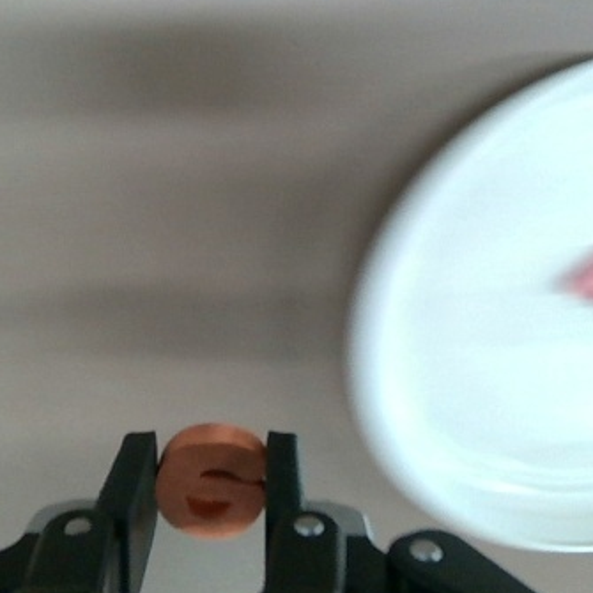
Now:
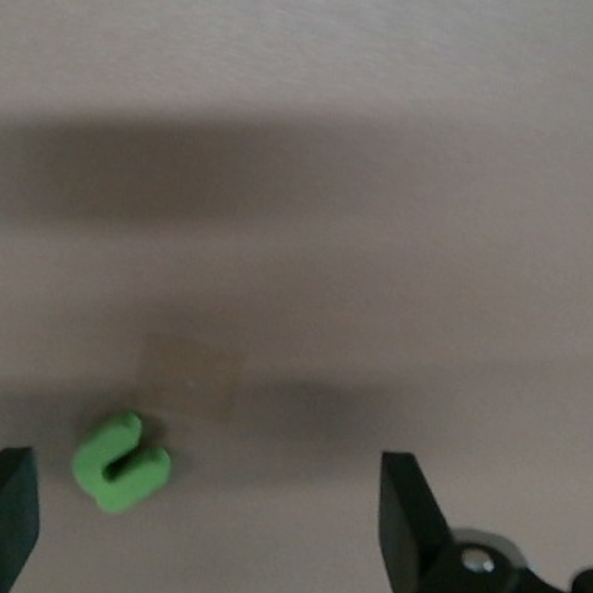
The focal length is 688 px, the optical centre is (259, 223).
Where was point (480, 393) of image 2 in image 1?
out of view
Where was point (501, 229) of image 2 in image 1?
out of view
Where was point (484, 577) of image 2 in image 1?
on the gripper
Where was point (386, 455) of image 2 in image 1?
on the gripper
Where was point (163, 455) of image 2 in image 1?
out of view
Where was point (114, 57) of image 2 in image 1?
out of view
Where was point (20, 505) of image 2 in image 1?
on the gripper
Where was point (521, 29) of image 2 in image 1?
out of view
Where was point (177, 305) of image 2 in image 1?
out of view
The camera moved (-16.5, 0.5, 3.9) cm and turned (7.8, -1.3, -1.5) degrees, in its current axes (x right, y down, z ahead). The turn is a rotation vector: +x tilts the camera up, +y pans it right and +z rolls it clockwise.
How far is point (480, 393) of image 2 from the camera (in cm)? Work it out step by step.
Same point in image 1: out of view, so can't triangulate
Depth by eye ~ 20.6 cm
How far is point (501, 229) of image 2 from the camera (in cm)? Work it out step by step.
Same point in image 1: out of view, so can't triangulate
Depth by eye ~ 19.6 cm
